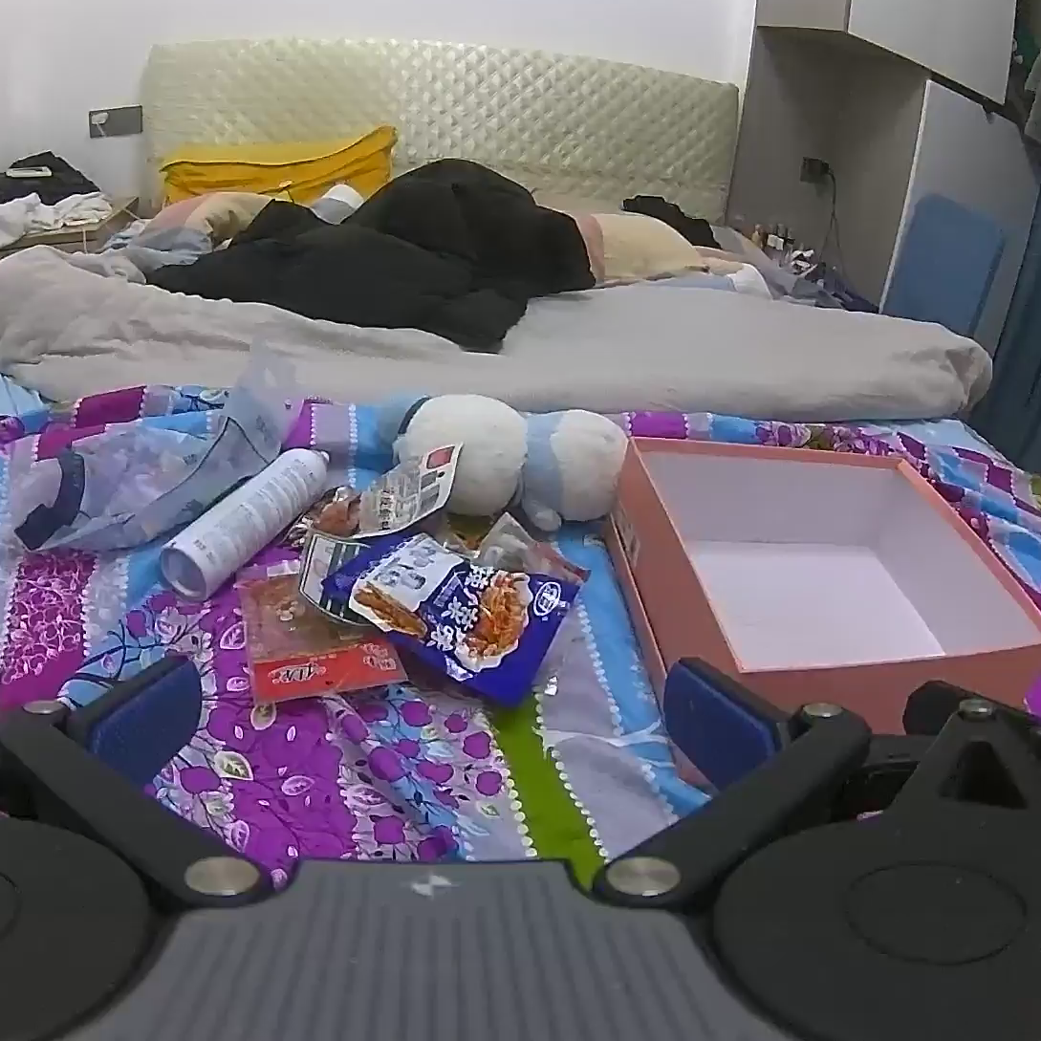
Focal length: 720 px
Q1. At which pixel can you see a blue packet, and how far away, in mm?
A1. <469, 615>, 539 mm

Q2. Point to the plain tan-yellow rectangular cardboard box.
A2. Not found.

Q3. Where in the image can you see a grey duvet?
A3. <436, 345>

Q4. Can you see a red packet? (Y/N)
A4. Y.

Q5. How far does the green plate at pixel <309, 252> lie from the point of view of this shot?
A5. Not visible.

Q6. Do you know how wide the white spray can is?
A6. Approximately 58 mm.

